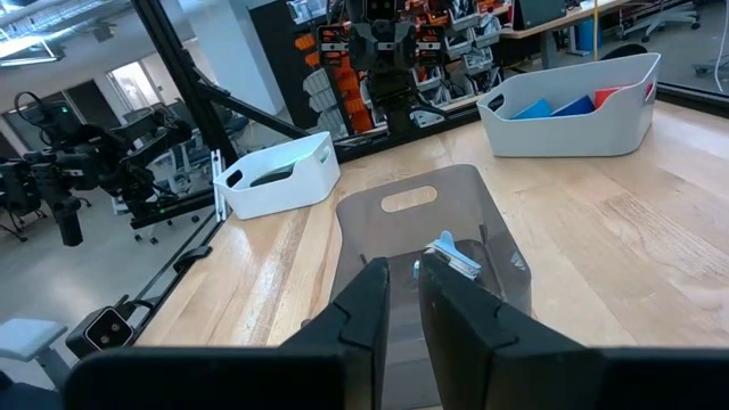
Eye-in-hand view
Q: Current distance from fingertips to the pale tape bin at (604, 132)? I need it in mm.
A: 418
